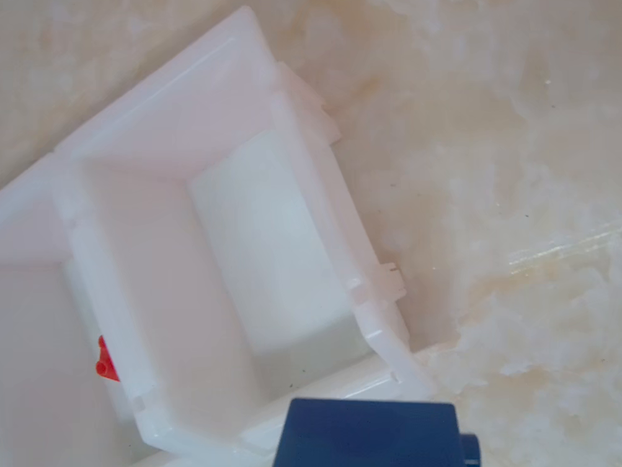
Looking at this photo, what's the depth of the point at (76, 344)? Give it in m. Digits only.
0.318

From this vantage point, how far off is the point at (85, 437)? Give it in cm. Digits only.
29.1

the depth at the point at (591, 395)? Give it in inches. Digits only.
7.6

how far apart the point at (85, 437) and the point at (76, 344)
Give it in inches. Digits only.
2.4

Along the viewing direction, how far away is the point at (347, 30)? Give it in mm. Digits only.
254

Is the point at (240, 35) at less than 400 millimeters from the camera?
Yes

